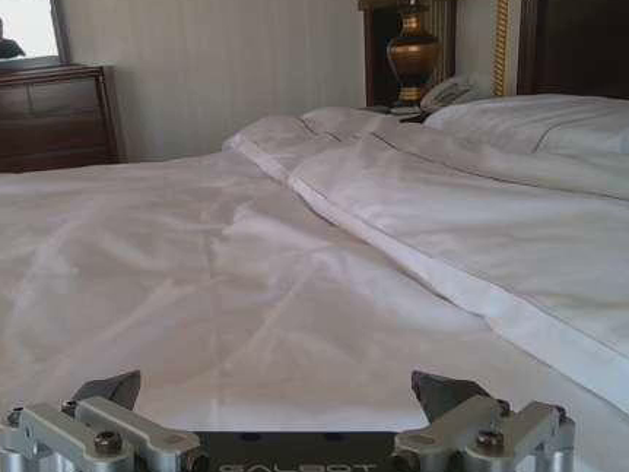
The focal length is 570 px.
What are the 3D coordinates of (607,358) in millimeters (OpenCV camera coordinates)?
(193, 82, 399)

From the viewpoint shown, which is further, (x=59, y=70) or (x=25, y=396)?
(x=59, y=70)

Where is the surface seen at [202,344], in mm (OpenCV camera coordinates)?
(-117, 113, 584)

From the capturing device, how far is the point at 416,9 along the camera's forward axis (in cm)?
236.8

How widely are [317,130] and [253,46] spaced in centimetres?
214.3

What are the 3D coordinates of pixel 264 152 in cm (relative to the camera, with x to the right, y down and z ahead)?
(-12.2, -20.1, 138.9)

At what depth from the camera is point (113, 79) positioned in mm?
3336

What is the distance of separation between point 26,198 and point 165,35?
244.2cm

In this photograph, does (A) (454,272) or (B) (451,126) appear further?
(B) (451,126)

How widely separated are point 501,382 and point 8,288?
0.617 m

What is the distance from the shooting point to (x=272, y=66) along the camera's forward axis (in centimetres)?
355.0

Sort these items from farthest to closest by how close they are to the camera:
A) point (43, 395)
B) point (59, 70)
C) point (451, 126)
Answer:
point (59, 70) → point (451, 126) → point (43, 395)

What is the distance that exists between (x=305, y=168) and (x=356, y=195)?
28.1 cm

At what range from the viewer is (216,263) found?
2.547 ft

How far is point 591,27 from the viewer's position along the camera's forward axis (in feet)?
5.621

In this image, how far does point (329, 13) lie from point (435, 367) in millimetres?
3389

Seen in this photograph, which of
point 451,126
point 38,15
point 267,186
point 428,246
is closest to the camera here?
point 428,246

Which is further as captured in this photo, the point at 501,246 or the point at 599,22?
the point at 599,22

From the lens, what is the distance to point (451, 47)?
2.535 meters

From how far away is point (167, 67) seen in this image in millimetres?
3400

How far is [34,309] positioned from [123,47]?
3.009m

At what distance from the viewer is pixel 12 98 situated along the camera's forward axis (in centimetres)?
279.5

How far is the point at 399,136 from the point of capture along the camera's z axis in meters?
1.142
